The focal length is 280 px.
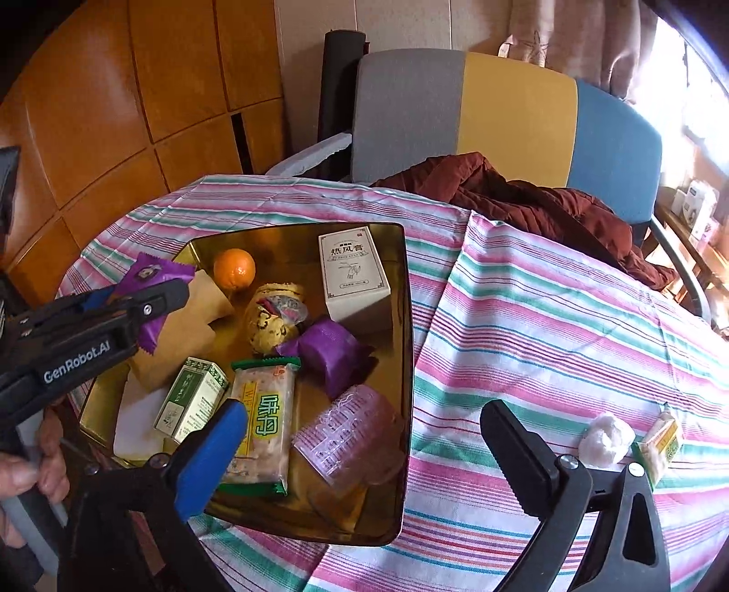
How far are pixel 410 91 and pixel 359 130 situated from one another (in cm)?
24.0

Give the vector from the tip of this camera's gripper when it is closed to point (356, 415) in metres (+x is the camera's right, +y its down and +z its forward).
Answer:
(-0.005, 0.022, 0.034)

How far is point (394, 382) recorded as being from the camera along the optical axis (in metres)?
0.22

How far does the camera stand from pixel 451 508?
150mm

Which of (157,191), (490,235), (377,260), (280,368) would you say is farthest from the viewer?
(157,191)

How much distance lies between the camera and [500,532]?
0.13 m

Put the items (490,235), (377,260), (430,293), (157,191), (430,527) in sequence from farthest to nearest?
1. (157,191)
2. (490,235)
3. (430,293)
4. (377,260)
5. (430,527)

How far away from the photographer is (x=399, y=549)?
0.447 feet

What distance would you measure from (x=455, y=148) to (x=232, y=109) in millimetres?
892

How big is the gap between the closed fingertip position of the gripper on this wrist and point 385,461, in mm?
55

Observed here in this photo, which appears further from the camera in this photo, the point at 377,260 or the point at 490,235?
the point at 490,235

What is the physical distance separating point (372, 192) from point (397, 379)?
1.128 feet

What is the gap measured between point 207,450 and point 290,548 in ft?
0.41

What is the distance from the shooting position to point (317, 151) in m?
0.72

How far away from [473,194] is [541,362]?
1.257 feet

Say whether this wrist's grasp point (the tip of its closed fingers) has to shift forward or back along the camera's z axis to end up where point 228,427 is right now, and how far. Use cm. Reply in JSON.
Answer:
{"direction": "back", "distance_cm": 3.7}

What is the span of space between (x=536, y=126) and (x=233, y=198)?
2.830 feet

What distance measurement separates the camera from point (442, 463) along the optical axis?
0.572 feet

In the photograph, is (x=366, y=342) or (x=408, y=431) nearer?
(x=408, y=431)

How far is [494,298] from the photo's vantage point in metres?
0.28

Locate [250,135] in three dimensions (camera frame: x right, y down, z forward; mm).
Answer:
(-482, -789, 941)

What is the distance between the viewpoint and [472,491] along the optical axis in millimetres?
156

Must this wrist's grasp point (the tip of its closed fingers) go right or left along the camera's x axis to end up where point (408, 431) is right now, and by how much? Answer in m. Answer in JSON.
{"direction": "right", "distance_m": 0.024}

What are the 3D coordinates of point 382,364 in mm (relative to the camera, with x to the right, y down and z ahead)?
(15, 38, 229)

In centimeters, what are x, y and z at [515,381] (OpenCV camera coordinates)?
(13.0, 5.3, 20.9)

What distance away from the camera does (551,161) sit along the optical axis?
2.029ft

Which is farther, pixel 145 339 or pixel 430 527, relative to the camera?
pixel 430 527
